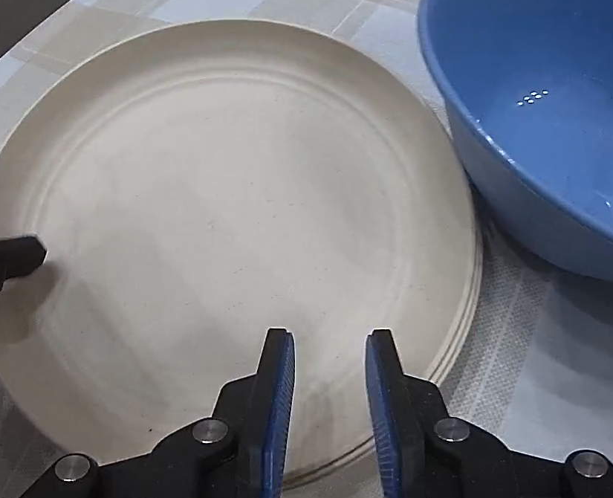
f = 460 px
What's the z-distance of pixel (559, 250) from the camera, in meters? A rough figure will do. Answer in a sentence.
From where the picture was taken, pixel (559, 250) is about 0.14m away.
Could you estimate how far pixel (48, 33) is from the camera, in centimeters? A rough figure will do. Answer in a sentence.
In camera coordinates, pixel (48, 33) has a depth of 29cm.
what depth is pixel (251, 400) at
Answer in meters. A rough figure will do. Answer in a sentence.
Along the camera's viewing axis, pixel (251, 400) is 0.09m out.
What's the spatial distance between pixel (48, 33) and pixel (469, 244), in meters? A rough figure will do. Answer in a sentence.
From pixel (48, 33) to pixel (469, 244) it is 0.34m.
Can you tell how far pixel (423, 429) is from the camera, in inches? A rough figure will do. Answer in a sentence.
Looking through the camera, pixel (423, 429) is about 3in away.
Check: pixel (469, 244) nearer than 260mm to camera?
Yes.
